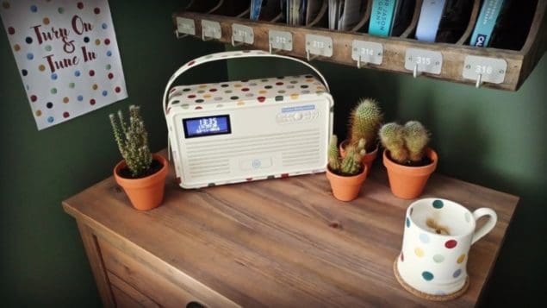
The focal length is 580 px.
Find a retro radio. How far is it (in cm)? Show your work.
Location: (247, 125)
Opposite edges: (168, 132), (332, 118)
Apparent size = √((332 − 168)² + (132 − 118)²) = 165 px
Actual size ≈ 25.4 cm
Distance = focal length × actual size / apparent size = 580 × 25.4 / 165 = 89.3 cm
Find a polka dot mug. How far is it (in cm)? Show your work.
Location: (439, 244)
Opposite edges: (416, 289), (460, 204)
Apparent size = √((460 − 416)² + (289 − 204)²) = 96 px
Actual size ≈ 11.7 cm
Distance = focal length × actual size / apparent size = 580 × 11.7 / 96 = 70.7 cm
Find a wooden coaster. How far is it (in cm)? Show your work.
Location: (429, 295)
Opposite edges: (397, 280), (460, 295)
Apparent size = √((460 − 397)² + (295 − 280)²) = 65 px
Actual size ≈ 7.9 cm
Distance = focal length × actual size / apparent size = 580 × 7.9 / 65 = 70.5 cm
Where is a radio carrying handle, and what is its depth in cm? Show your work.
Location: (227, 57)
Opposite edges: (169, 79), (312, 66)
Apparent size = √((312 − 169)² + (79 − 66)²) = 144 px
Actual size ≈ 22.0 cm
Distance = focal length × actual size / apparent size = 580 × 22.0 / 144 = 88.6 cm
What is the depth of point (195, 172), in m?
0.92
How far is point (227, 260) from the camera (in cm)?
78.4
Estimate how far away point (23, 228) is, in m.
0.90
